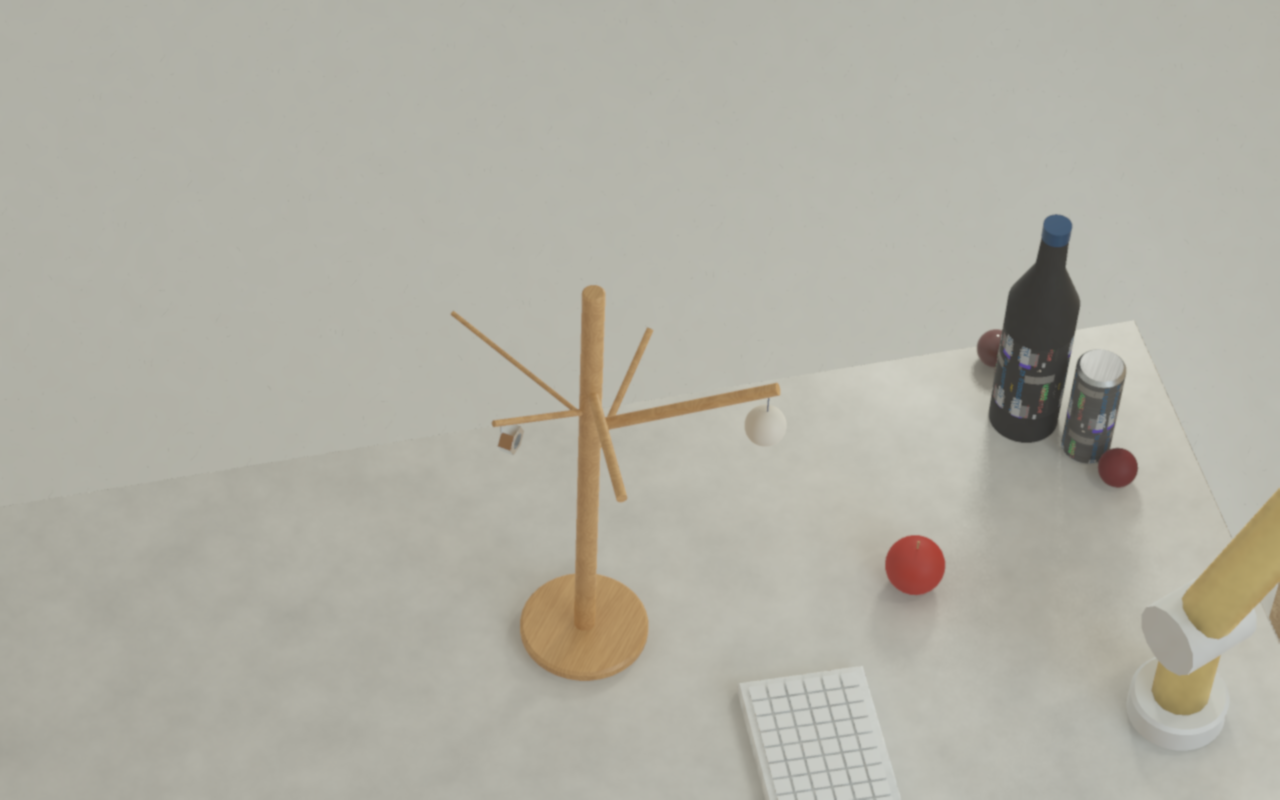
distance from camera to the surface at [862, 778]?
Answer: Approximately 3.29 metres.
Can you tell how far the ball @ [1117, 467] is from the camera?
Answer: Maybe 3.53 metres.
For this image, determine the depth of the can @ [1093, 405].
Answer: About 3.50 metres from the camera.
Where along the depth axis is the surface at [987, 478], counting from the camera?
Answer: The surface at [987, 478] sits about 3.56 metres away.
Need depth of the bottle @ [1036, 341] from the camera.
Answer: 3.47 metres or so.
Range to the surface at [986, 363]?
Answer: 3.65 metres or so.
